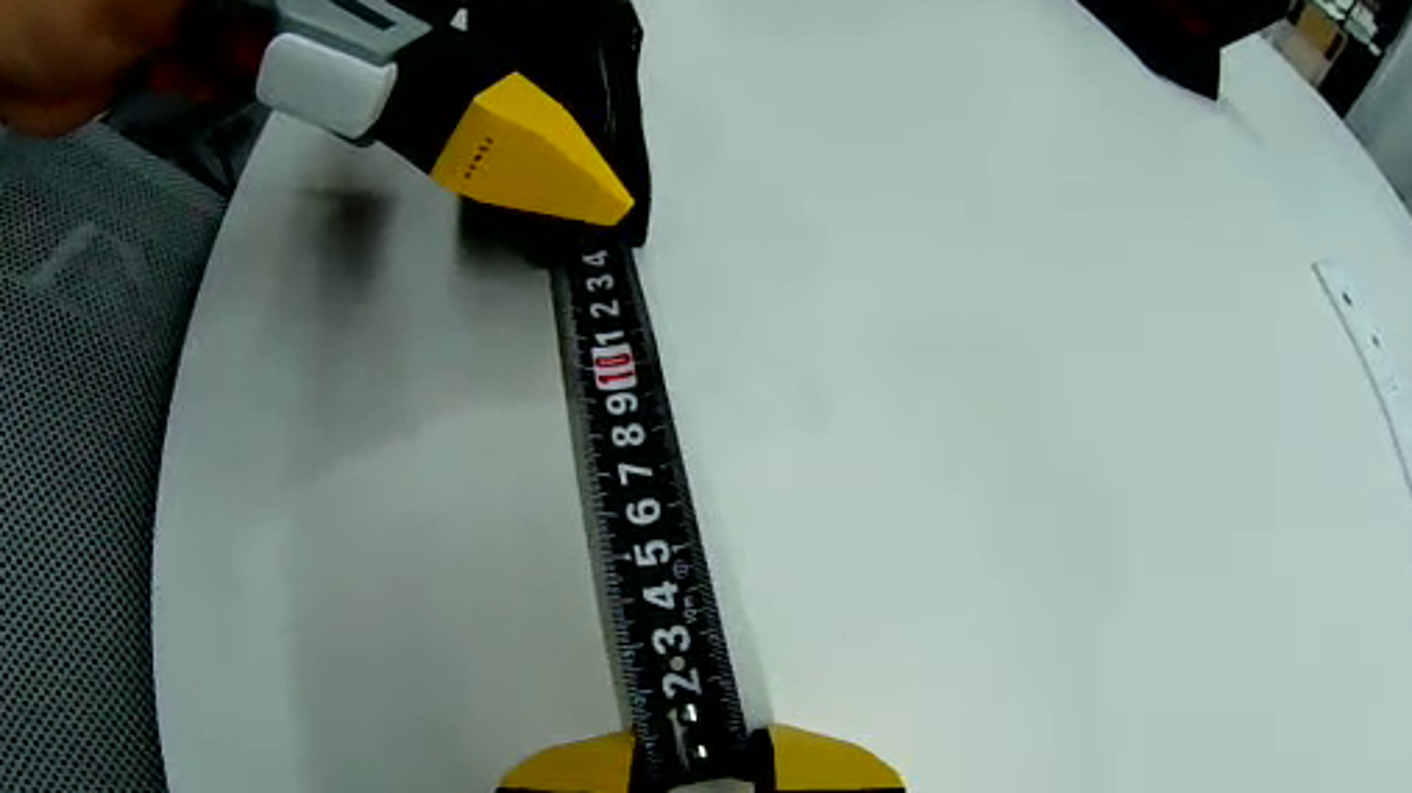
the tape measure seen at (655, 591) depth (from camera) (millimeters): 117
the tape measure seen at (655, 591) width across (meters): 0.02
